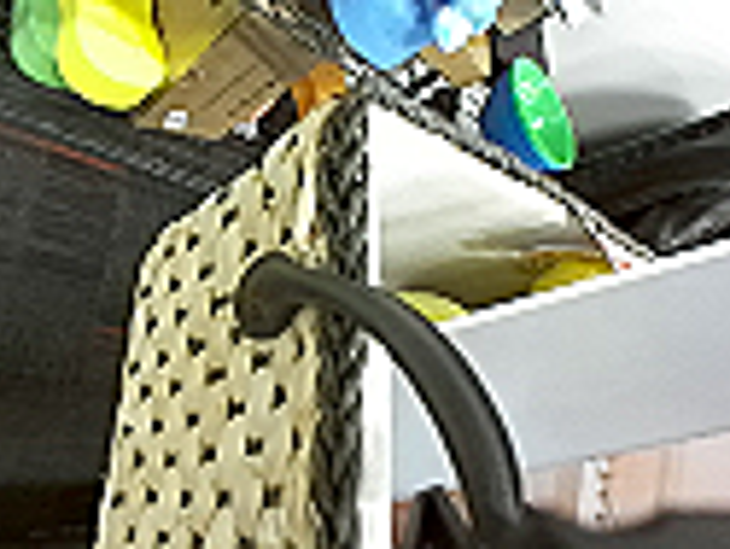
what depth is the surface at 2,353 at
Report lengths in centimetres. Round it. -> 68
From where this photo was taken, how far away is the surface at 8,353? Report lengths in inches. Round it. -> 27
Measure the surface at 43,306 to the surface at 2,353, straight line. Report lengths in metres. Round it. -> 0.08
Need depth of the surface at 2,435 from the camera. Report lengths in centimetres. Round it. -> 66
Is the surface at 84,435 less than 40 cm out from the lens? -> no
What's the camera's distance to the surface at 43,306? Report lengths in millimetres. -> 731
